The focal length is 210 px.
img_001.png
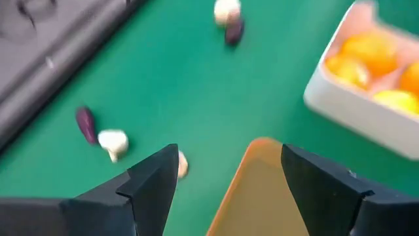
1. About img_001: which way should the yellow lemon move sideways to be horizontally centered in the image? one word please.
left
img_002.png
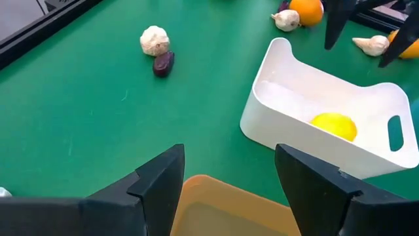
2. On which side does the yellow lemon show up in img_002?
right
